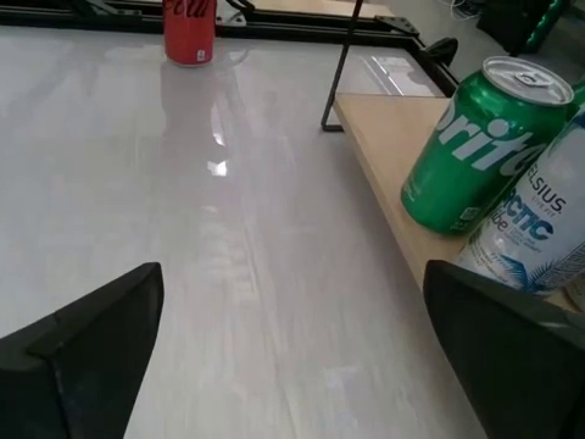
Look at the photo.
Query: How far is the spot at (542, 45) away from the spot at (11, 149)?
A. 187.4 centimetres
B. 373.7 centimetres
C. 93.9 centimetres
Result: B.
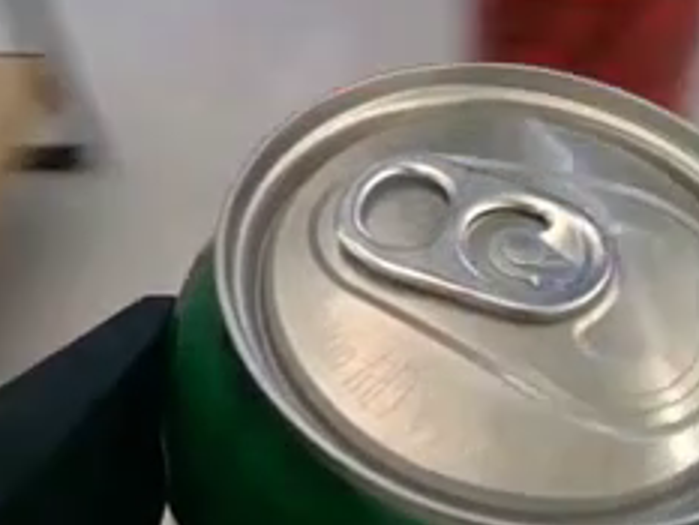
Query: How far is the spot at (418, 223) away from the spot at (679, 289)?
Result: 2.4 centimetres
